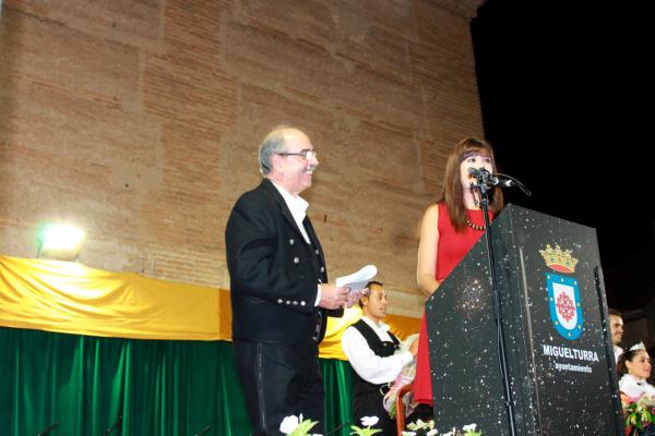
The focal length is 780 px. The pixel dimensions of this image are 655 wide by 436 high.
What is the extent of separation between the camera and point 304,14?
407 inches

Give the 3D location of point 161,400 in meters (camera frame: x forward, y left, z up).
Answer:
(7.16, 1.52, -1.67)

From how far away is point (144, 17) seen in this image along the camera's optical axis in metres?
8.76

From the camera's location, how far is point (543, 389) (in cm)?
232

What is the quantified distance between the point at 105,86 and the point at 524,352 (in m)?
6.81

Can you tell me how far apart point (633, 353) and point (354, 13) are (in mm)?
6068

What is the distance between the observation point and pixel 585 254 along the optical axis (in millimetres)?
2688

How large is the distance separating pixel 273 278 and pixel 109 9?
6479 mm

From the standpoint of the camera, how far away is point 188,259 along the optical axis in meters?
8.11

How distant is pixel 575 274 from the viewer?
8.55 feet

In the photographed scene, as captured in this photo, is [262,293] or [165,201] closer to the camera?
[262,293]

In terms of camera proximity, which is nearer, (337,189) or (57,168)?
(57,168)

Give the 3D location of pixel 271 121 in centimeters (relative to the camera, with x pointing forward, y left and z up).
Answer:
(941, 68, 116)

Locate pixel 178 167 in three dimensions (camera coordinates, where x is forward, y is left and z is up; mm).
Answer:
(8406, 1602, 546)

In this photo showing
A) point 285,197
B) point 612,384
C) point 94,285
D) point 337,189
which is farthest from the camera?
point 337,189

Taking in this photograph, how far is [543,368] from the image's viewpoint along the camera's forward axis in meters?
2.35

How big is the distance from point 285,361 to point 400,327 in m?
6.23

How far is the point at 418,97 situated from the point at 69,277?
605 cm

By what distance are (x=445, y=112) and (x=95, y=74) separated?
5275 mm

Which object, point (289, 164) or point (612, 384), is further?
point (289, 164)

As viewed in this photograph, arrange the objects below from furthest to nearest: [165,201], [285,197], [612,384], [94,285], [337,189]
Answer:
1. [337,189]
2. [165,201]
3. [94,285]
4. [285,197]
5. [612,384]

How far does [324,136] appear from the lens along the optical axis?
32.4 ft

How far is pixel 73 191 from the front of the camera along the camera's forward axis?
7.65m
